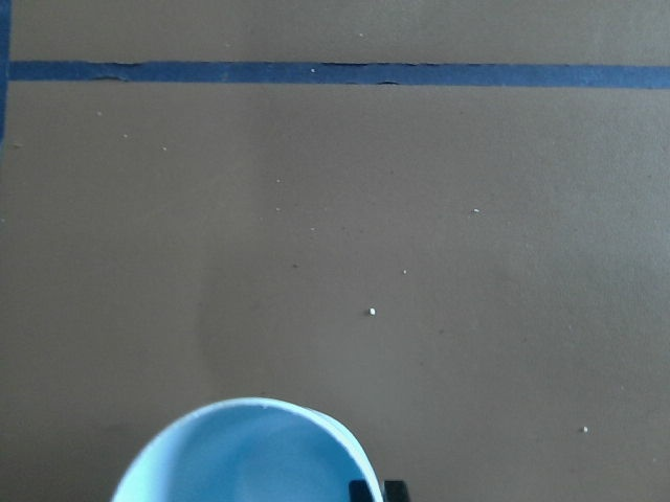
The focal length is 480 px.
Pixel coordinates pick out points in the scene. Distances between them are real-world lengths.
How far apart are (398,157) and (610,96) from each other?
0.098 m

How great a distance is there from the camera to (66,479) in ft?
0.754

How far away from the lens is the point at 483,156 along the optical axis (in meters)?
0.220

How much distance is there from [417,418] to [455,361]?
1.24 inches

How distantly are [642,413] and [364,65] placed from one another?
0.656ft

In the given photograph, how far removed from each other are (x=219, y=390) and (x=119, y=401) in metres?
0.048

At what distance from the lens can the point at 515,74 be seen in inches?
8.62

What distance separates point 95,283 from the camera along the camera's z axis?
0.231 m

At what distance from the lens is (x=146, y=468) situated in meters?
0.180

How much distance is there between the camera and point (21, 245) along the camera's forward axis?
23.3cm

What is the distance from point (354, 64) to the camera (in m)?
0.224

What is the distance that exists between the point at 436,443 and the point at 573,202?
4.92 inches

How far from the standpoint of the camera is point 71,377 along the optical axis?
230mm

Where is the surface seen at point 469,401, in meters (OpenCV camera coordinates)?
(0.060, 0.068, 0.218)

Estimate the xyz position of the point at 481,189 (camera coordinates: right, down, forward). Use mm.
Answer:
(66, -27, 220)

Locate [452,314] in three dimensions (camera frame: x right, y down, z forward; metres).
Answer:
(0.053, 0.029, 0.220)

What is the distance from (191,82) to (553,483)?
9.76 inches

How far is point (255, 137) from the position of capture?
0.227m
